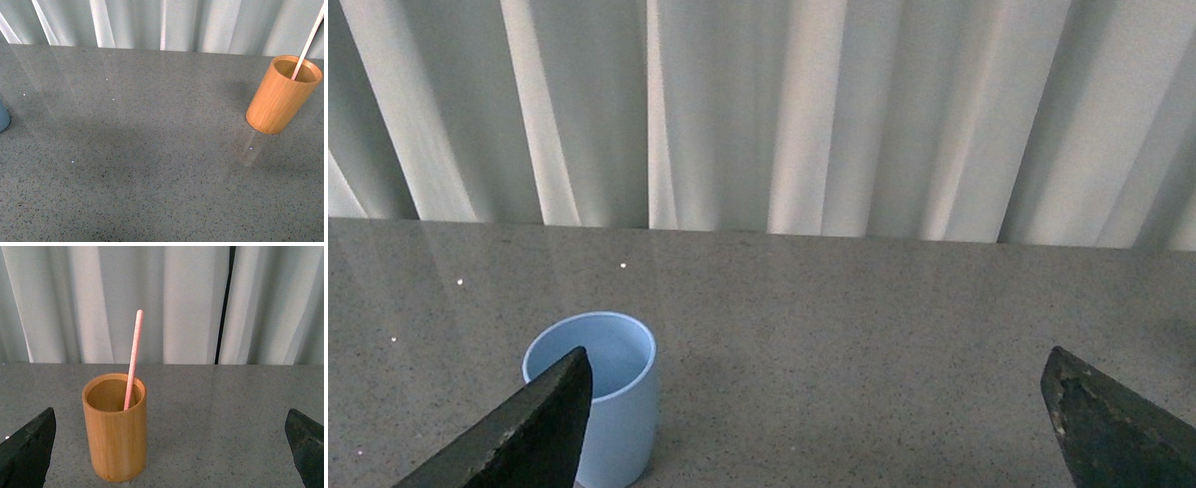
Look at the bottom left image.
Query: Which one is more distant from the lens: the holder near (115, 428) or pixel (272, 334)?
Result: Pixel (272, 334)
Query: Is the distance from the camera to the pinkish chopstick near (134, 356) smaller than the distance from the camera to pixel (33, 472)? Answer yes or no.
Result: No
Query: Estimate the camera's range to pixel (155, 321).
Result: 25 inches
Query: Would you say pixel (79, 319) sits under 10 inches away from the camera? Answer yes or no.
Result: No
